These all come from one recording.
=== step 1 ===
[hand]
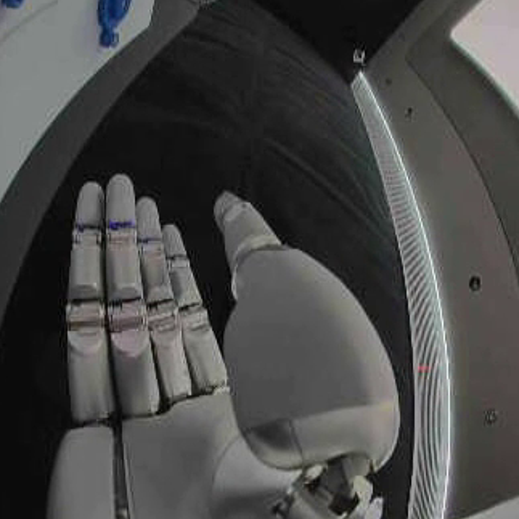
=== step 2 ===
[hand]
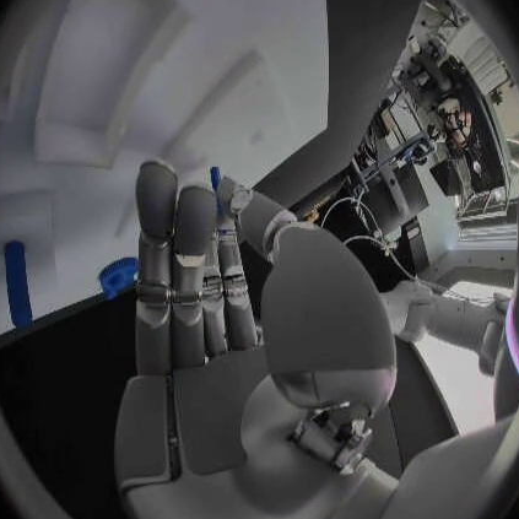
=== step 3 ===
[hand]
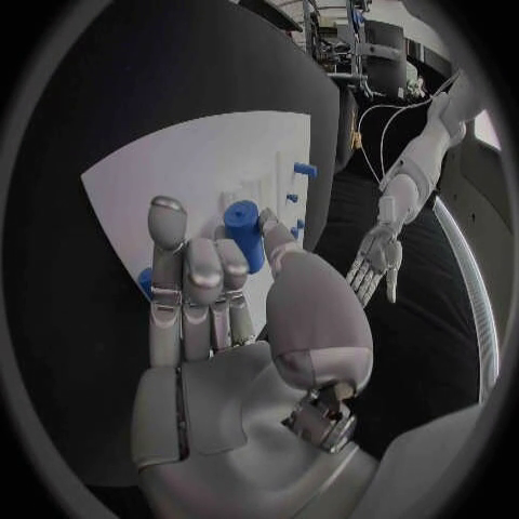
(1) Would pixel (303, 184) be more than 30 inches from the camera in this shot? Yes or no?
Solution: No
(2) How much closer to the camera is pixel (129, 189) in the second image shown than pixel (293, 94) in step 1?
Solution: 55.0 inches
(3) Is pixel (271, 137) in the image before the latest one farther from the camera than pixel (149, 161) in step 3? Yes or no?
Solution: Yes
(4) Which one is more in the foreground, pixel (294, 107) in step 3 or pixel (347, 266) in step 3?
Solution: Pixel (294, 107) in step 3
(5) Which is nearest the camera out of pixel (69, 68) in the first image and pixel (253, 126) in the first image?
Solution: Pixel (69, 68) in the first image
